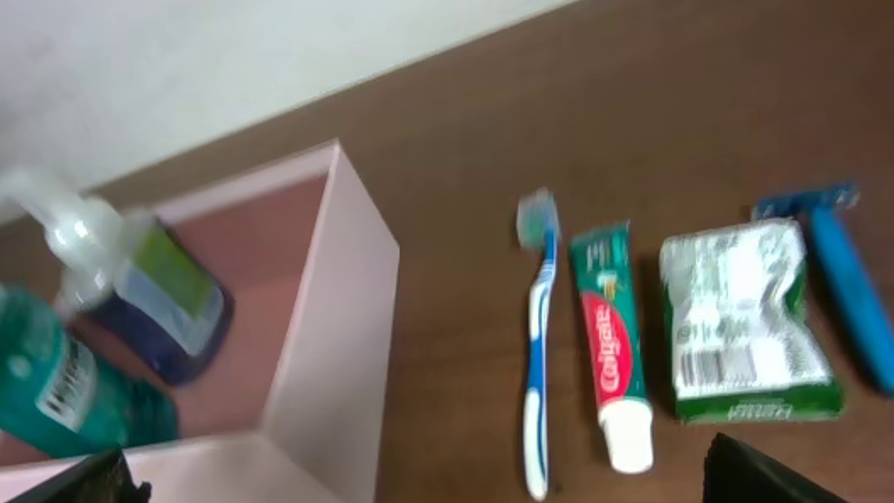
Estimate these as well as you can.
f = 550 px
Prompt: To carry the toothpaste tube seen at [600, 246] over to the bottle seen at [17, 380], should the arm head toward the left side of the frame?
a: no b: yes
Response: b

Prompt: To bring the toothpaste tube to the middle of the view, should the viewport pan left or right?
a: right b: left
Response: a

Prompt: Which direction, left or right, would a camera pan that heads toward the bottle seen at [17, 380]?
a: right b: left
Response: b

